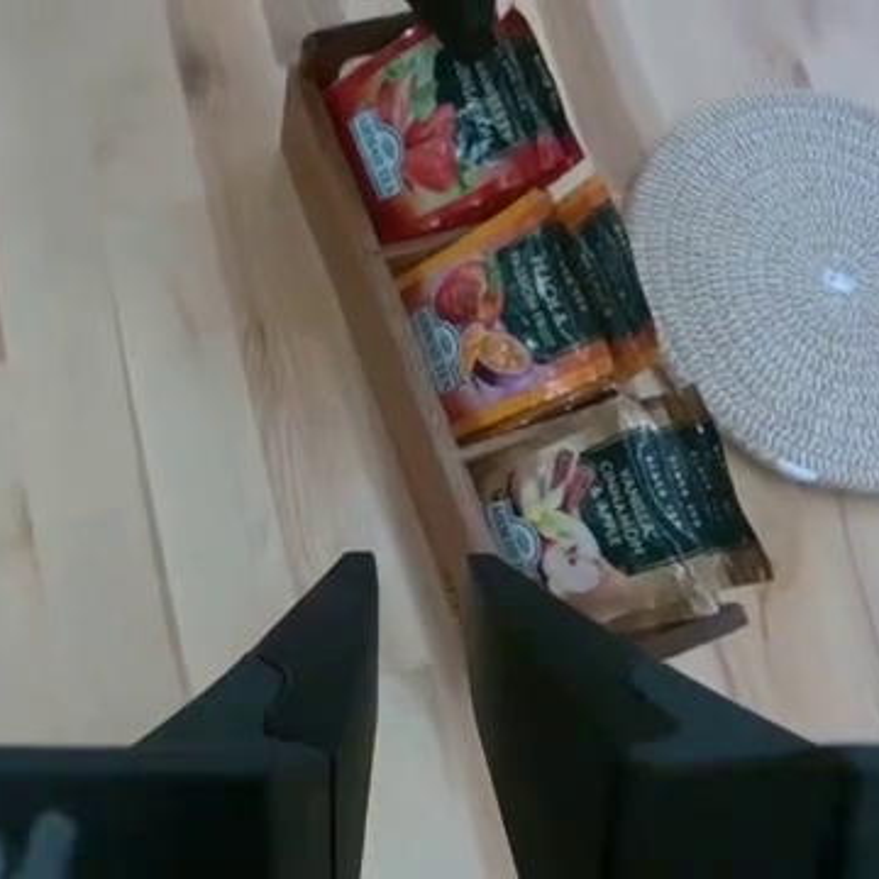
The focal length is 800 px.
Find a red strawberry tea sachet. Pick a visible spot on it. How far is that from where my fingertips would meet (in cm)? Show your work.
Where the fingertips would meet: pixel (422, 580), depth ≈ 10.9 cm
Red strawberry tea sachet: pixel (452, 125), depth ≈ 28.3 cm
Ahead = object depth - fingertip depth = 28.3 - 10.9 = 17.4 cm
Right of the fingertips ≈ 2.8 cm
Down from the fingertips ≈ -13.2 cm
Distance = √(ahead² + right² + down²) = √(17.4² + 2.8² + (-13.2)²) = 22.0 cm
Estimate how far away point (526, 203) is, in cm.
27.1
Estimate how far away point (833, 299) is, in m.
0.352
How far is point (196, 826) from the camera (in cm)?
3.7
